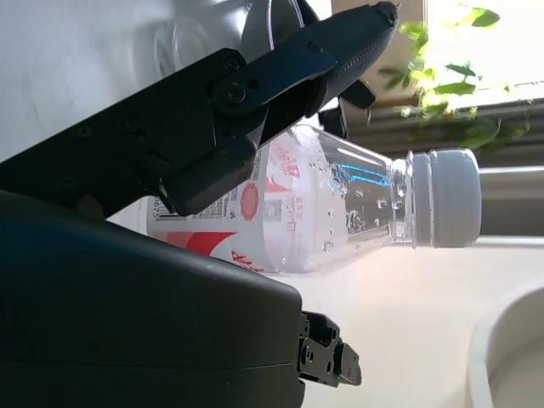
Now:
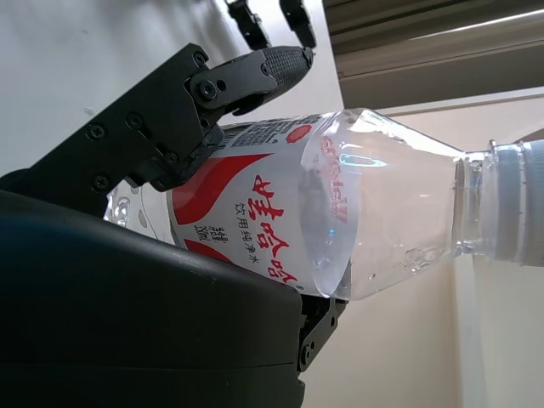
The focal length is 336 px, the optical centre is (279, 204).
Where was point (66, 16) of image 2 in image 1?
[90, 102]
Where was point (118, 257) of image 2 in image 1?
on the gripper
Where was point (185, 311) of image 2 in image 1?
on the gripper
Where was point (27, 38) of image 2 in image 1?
[23, 121]
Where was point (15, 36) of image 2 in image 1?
[4, 117]
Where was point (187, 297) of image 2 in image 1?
on the gripper
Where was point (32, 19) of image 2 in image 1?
[41, 98]
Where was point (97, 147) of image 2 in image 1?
on the gripper
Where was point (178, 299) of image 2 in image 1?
on the gripper
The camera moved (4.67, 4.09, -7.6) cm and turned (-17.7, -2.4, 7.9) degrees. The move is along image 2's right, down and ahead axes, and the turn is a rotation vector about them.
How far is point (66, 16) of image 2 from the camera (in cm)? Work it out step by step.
Same point in image 1: (90, 102)
Lens distortion: small
Without the rotation = (90, 102) rotated by (17.7, 2.4, -7.9) degrees = (62, 9)
Disparity in y = 9 - 16 = -7 px, too small to triangulate
Depth ≈ 22.2 cm
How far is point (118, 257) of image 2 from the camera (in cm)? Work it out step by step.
Same point in image 1: it moves with the camera, so can't triangulate
Depth ≈ 5.5 cm
